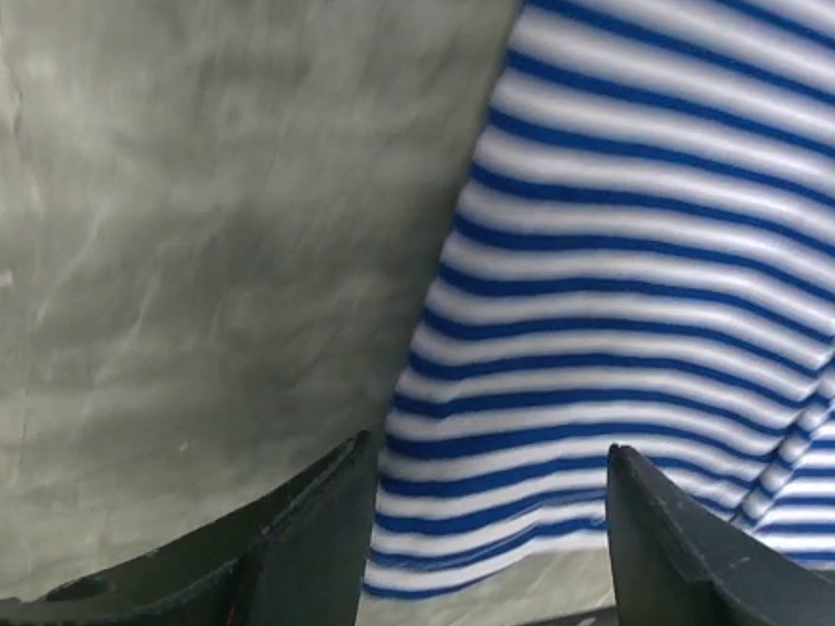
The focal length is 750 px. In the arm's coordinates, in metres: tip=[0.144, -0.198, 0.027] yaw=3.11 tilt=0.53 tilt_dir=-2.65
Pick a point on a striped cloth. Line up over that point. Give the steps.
Striped cloth: pixel (797, 147)
Spot straight below the gripper: (469, 426)
Gap right in the picture: about 0.075 m
Gap up in the picture: about 0.050 m
Picture right, in the arm's axes = (cos(yaw), sin(yaw)) = (cos(3.11), sin(3.11)) = (-1.000, 0.032)
Picture up, in the arm's axes = (-sin(yaw), cos(yaw)) = (-0.032, -1.000)
Move = gap right * picture right + gap up * picture up = 0.075 * (-1.000, 0.032) + 0.050 * (-0.032, -1.000) = (-0.077, -0.048) m
Target = tip + move = (0.144, -0.198) + (-0.077, -0.048) = (0.067, -0.246) m
Length of the move = sqrt((-0.077)^2 + (-0.048)^2) = 0.091 m
Lined up before moving (within 0.02 m)? 0.091 >= 0.02, so no
